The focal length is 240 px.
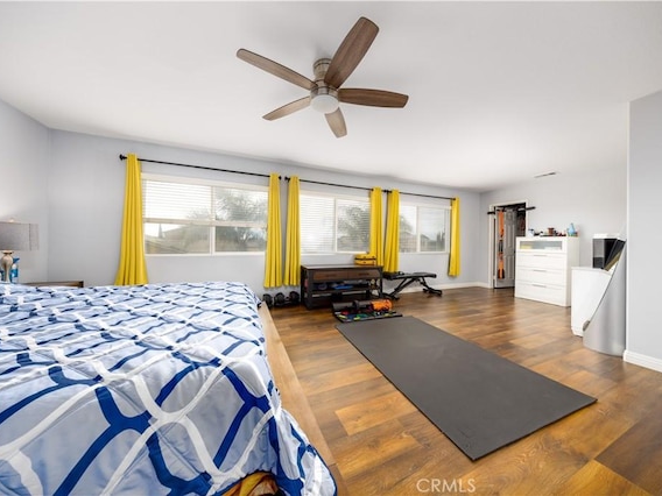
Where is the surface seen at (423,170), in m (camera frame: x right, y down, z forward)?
(1.64, -1.40, 4.39)

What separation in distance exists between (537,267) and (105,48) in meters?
6.57

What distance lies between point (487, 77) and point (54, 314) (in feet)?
11.0

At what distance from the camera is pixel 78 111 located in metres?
2.34

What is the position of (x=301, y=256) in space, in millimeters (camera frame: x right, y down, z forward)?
(-555, 150, 4230)

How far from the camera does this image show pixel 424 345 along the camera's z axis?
2494 mm

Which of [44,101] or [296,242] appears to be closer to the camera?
[44,101]

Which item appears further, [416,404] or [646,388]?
[646,388]

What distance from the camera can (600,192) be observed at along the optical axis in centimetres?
439

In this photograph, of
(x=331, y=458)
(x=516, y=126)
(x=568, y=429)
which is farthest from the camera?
(x=516, y=126)

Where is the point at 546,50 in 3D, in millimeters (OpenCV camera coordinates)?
(1475, -1368, 1729)

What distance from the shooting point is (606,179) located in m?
4.33

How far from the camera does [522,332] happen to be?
2.96 m

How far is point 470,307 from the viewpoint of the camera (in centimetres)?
402

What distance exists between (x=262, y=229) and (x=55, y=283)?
2.46 meters

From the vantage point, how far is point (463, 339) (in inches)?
106

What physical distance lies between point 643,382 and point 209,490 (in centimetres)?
305

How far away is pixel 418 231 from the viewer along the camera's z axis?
5430 mm

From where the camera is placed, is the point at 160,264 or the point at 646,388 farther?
the point at 160,264

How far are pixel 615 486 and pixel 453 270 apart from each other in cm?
479

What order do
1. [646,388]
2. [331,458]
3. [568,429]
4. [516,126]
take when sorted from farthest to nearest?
1. [516,126]
2. [646,388]
3. [568,429]
4. [331,458]

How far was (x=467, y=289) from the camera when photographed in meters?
5.65

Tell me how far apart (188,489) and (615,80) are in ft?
12.0
